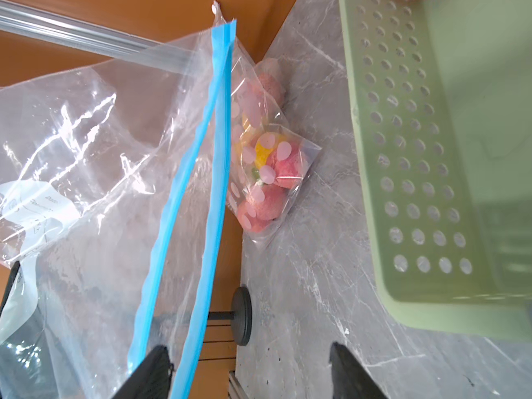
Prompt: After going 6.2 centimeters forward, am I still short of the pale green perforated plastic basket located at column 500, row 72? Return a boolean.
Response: True

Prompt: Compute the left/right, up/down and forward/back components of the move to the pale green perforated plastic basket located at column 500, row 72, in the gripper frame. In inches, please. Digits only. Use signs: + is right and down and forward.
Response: [6.2, -3.1, 5.0]

